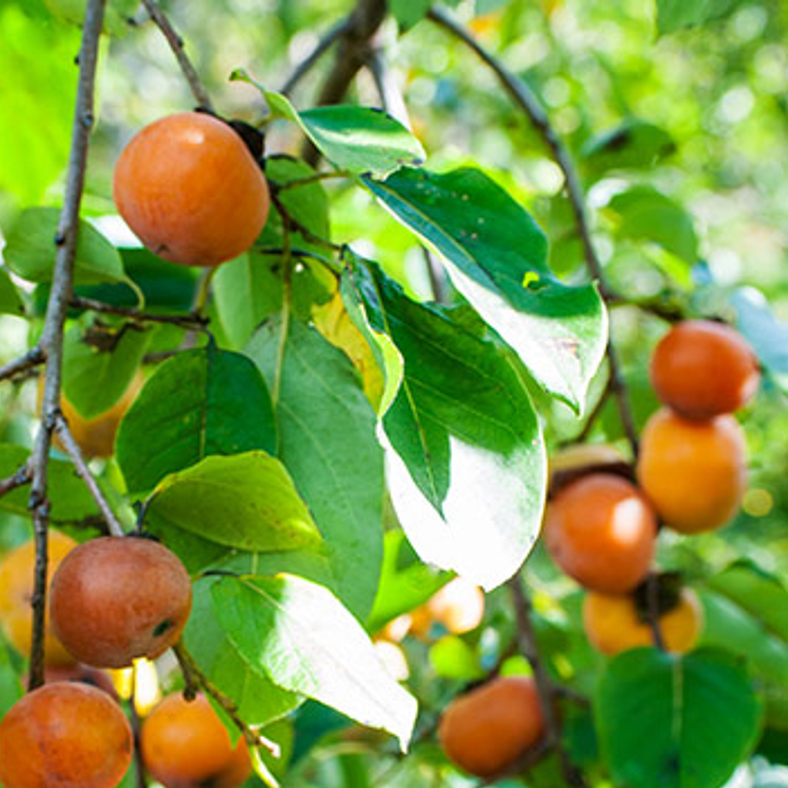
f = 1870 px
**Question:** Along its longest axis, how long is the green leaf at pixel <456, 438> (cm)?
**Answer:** It measures roughly 7.9 centimeters.

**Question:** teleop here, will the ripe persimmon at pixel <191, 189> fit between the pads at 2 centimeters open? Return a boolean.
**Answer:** False

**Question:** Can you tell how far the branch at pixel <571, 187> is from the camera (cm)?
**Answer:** Looks like 66.6 centimeters.

